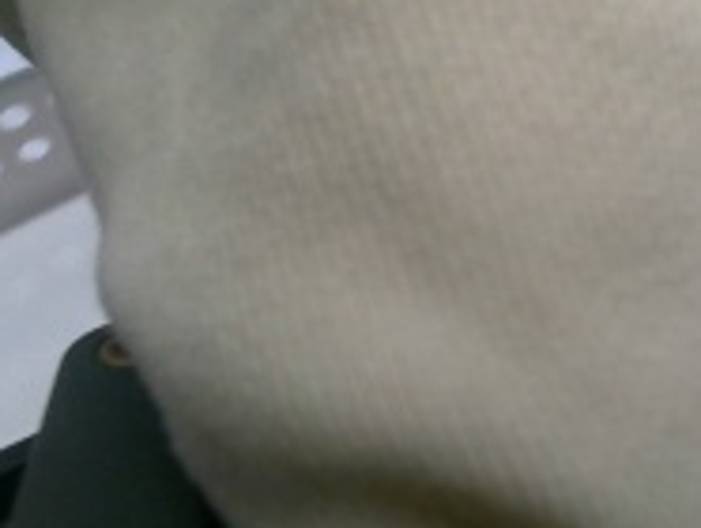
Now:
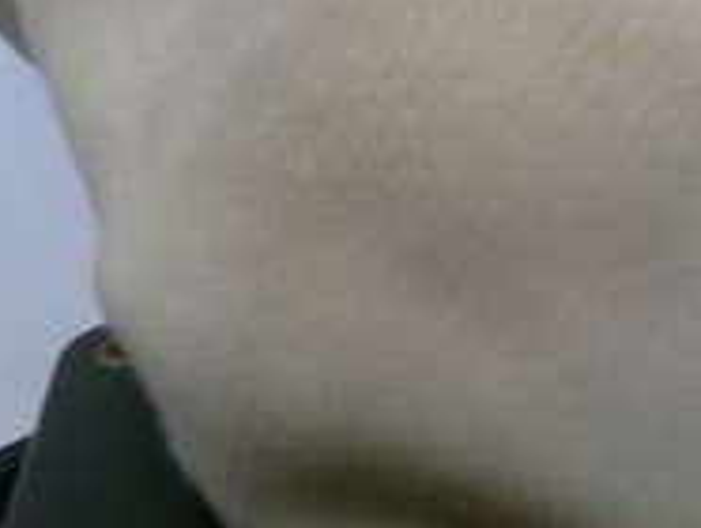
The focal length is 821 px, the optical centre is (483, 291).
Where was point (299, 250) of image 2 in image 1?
moved
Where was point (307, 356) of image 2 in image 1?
moved
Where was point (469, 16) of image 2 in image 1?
moved
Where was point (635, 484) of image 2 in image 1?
moved
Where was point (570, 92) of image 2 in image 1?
moved
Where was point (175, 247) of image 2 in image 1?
moved
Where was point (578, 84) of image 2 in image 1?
moved
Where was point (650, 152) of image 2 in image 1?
moved
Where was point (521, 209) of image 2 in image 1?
moved
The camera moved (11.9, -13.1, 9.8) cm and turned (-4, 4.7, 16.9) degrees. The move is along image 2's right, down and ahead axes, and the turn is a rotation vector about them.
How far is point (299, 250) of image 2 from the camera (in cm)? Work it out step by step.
Same point in image 1: it moved, so can't triangulate
Estimated depth ~ 5.3 cm
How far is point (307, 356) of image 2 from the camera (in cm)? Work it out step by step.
Same point in image 1: it moved, so can't triangulate
Estimated depth ~ 5.3 cm
